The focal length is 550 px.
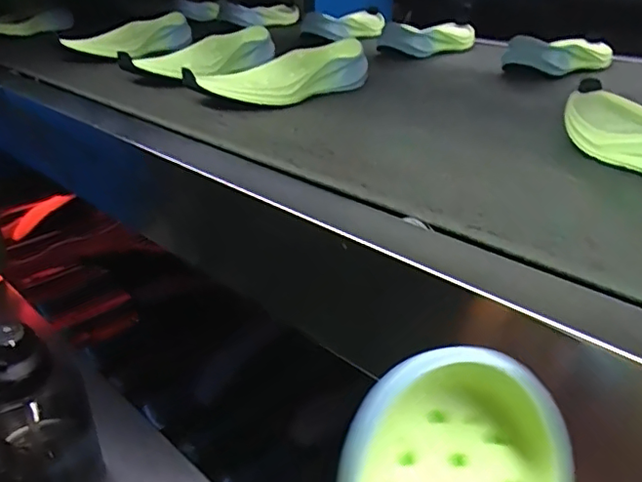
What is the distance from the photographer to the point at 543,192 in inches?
15.76

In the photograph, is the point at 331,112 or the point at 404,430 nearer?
the point at 404,430

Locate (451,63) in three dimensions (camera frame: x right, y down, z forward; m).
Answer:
(0.204, -0.277, 0.858)

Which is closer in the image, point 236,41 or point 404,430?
point 404,430

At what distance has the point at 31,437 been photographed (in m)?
0.640

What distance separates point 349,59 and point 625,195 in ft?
1.228

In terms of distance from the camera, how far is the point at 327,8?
1.468m

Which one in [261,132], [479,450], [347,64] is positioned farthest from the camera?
[347,64]

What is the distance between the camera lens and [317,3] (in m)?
1.421

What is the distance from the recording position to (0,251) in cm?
117.7

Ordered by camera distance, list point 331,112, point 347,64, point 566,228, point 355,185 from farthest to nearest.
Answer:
point 347,64 → point 331,112 → point 355,185 → point 566,228

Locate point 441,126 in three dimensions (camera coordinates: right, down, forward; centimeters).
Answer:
(12.5, -11.9, 57.0)

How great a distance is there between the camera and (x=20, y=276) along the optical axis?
4.134 ft

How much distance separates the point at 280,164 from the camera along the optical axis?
434 millimetres

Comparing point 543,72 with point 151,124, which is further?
point 543,72

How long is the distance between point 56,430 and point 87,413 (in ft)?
0.142

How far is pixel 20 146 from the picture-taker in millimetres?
730

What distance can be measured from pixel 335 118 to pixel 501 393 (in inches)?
16.18

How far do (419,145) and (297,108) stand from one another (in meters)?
0.161

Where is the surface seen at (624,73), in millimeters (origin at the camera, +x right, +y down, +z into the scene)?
(470, -259, 847)

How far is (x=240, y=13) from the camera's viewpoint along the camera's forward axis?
3.894 ft

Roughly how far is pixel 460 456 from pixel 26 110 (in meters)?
0.588
